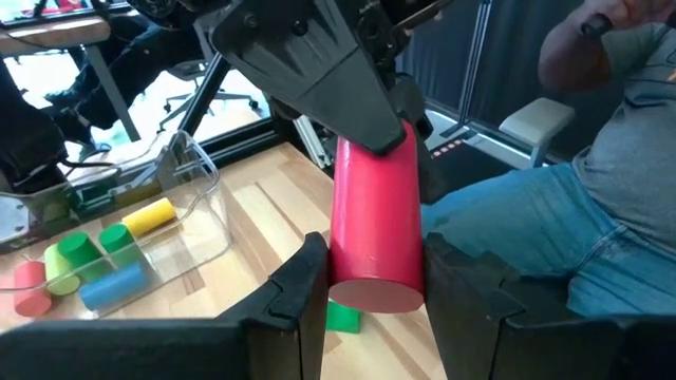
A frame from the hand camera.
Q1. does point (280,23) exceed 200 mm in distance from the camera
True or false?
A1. False.

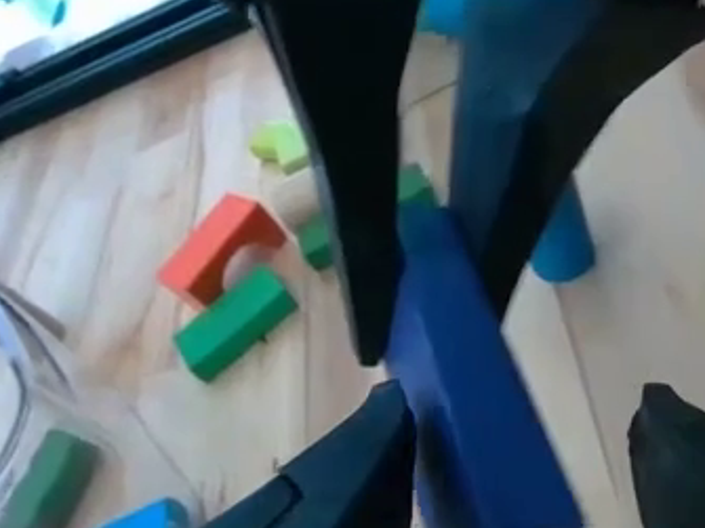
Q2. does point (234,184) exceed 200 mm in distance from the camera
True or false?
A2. True.

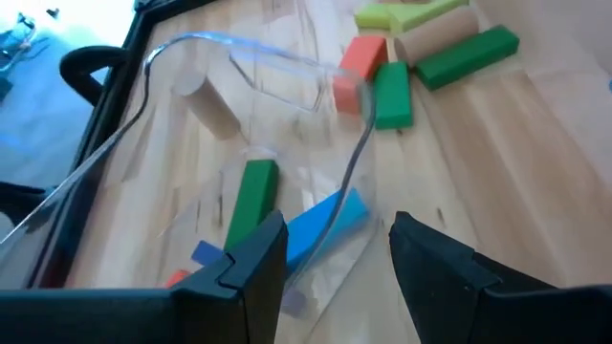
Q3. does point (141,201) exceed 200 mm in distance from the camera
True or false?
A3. True.

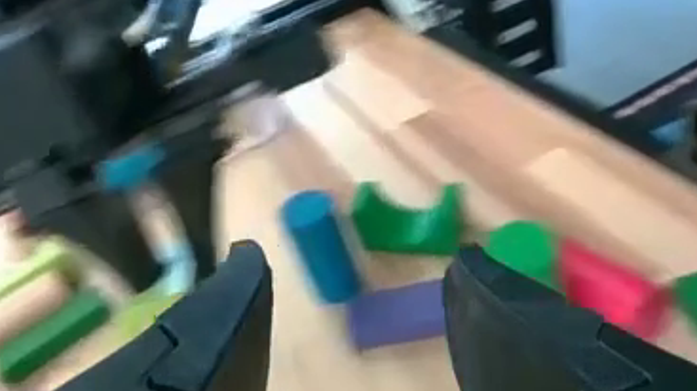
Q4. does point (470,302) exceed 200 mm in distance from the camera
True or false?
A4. False.

